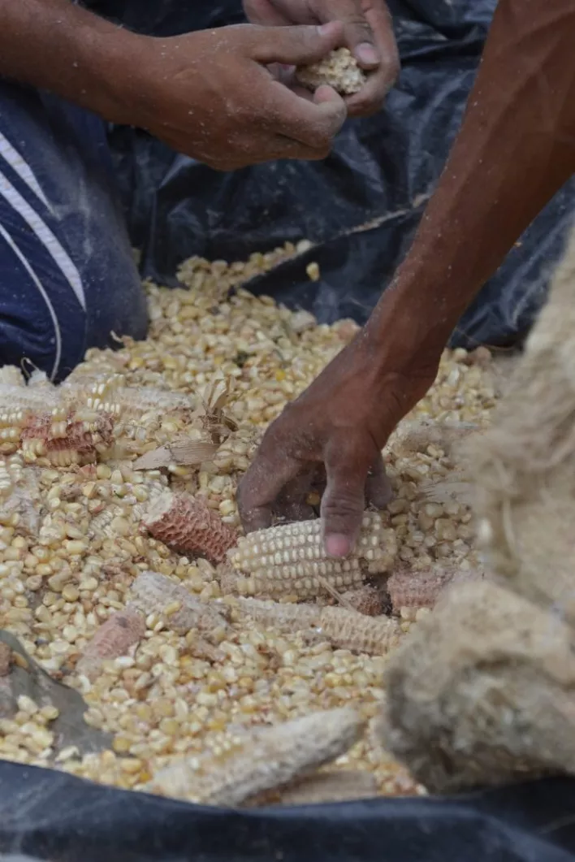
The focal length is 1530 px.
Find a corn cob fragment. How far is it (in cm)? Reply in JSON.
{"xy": [261, 760], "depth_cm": 85.8}
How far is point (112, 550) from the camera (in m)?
1.135
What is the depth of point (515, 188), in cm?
103.0
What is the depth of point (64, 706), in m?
0.998
